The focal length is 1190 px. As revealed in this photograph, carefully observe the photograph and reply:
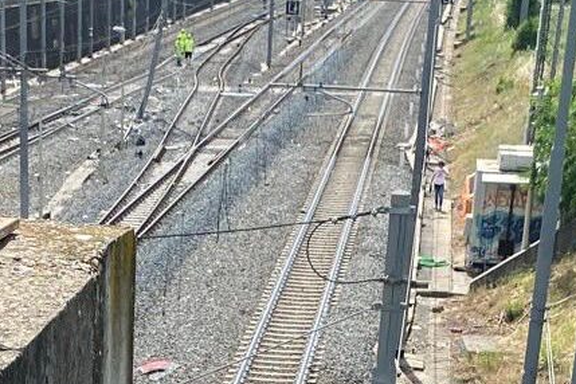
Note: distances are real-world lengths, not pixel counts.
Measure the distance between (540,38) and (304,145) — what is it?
5877 millimetres

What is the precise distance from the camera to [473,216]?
18.4 meters

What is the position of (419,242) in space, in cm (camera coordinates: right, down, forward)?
(220, 85, 2023)

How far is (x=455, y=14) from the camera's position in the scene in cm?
5738

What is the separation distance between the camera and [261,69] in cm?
3282

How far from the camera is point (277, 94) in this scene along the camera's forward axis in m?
28.0

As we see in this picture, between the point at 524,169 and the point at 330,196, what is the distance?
14.3 ft

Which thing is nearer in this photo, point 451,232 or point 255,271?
point 255,271

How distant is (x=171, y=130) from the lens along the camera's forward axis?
76.3 ft

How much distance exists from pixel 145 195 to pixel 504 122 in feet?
35.3

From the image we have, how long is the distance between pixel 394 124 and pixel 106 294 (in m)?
25.3

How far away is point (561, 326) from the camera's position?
15161 millimetres

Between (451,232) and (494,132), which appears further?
(494,132)

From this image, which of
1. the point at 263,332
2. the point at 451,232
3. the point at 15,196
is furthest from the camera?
the point at 451,232

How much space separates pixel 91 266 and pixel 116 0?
112ft

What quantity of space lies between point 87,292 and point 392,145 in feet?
76.1

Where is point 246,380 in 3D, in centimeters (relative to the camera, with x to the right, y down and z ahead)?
(-46, 212, 1326)

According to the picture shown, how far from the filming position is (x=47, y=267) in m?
3.28

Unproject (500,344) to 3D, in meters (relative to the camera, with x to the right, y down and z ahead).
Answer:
(2.68, 1.94, 15.34)

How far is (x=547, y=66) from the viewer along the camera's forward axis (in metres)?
27.2

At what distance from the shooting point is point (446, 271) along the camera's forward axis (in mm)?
18942

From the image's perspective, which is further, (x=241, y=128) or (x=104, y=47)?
(x=104, y=47)

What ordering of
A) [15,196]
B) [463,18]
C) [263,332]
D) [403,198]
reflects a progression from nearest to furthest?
[403,198] → [263,332] → [15,196] → [463,18]
